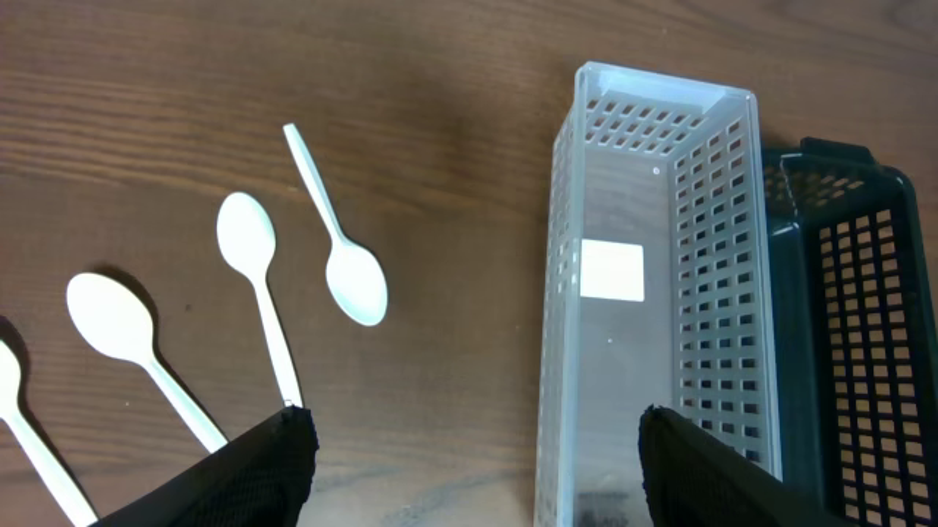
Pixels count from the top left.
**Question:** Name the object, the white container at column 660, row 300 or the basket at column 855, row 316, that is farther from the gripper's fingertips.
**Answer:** the basket

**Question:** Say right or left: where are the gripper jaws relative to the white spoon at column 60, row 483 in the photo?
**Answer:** right

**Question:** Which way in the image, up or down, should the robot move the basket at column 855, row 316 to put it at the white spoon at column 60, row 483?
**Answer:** down

